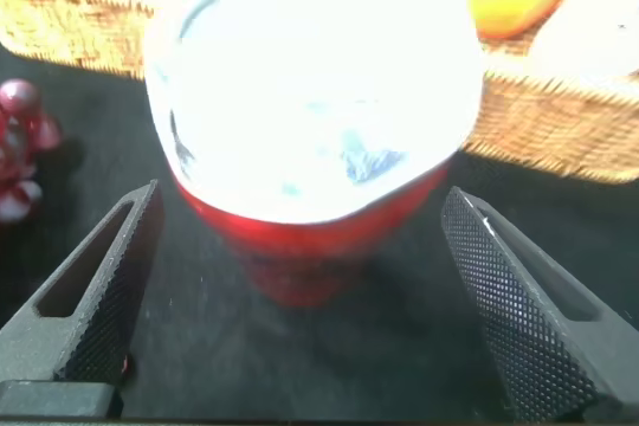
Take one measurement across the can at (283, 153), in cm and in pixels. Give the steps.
True size ≈ 4.3 cm
Endpoints: (165, 153), (452, 153)
Apparent size = 452 − 165 = 287 px
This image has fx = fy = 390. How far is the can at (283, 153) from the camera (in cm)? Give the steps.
Distance = focal length × true size / apparent size = 390 × 4.3 / 287 = 5.8 cm
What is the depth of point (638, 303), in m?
0.18
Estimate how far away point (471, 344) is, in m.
0.18
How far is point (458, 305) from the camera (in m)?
0.18
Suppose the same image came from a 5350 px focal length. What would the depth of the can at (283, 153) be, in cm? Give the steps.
Distance = focal length × true size / apparent size = 5350 × 4.3 / 287 = 80.2 cm
